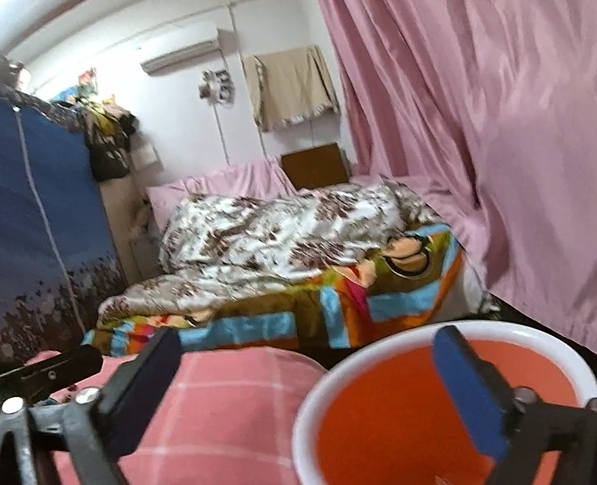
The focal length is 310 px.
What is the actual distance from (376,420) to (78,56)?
400.3 centimetres

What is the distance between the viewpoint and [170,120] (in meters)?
2.565

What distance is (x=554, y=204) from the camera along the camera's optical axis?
1.174 ft

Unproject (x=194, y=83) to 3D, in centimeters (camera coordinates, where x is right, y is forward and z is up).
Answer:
(-99.9, 253.3, 151.9)

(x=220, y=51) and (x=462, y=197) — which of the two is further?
(x=220, y=51)

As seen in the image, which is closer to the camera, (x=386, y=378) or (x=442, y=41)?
(x=386, y=378)

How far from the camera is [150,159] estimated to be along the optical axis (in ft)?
8.440

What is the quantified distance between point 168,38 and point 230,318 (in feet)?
9.447

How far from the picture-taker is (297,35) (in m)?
2.565

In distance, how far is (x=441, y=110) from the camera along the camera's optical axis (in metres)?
1.056

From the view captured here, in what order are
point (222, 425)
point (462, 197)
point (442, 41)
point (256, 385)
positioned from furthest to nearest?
point (462, 197)
point (442, 41)
point (256, 385)
point (222, 425)

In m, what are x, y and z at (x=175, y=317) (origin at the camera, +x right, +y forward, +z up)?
(-0.360, 0.832, -0.218)

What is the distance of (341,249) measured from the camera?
0.968 meters

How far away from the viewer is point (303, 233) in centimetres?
107.6

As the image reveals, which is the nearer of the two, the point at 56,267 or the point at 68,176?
the point at 56,267

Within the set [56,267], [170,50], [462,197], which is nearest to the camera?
[462,197]

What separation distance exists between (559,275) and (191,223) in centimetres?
141.8

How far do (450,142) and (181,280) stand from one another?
114.5 centimetres

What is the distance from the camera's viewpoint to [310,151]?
8.864 ft

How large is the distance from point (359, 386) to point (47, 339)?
1.318 m

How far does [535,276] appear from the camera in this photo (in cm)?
43.9

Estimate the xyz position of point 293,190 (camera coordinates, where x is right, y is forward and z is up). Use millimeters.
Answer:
(-45, 2576, 438)

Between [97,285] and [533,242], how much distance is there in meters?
1.902
